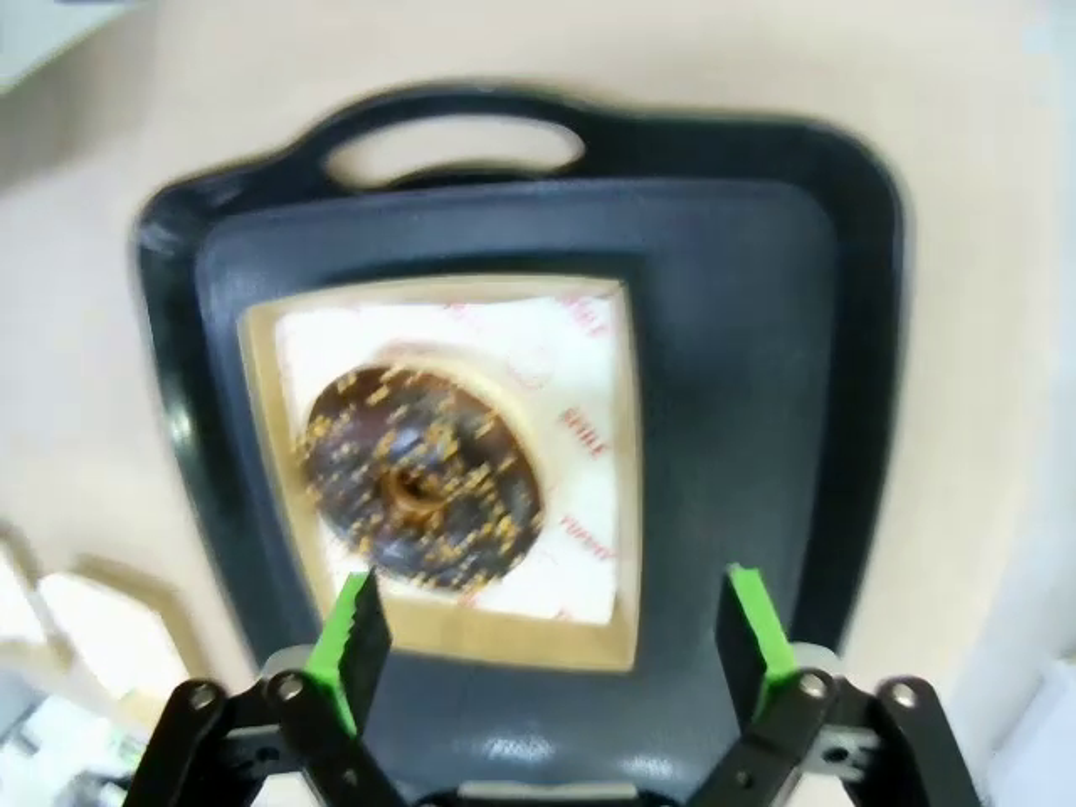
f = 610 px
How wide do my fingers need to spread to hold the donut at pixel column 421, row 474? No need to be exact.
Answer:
Somewhere near 9 centimeters.
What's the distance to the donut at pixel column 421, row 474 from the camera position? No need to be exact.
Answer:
The camera is 20 centimeters from the donut at pixel column 421, row 474.
